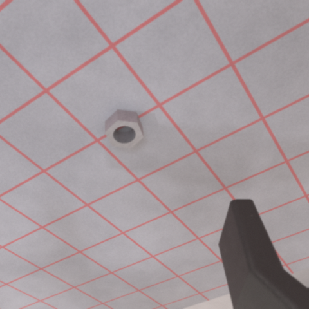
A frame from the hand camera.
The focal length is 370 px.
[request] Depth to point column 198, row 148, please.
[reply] around 154mm
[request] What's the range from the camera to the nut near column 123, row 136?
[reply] around 142mm
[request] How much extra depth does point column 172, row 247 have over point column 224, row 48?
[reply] around 81mm
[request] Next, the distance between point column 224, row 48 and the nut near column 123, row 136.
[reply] around 49mm
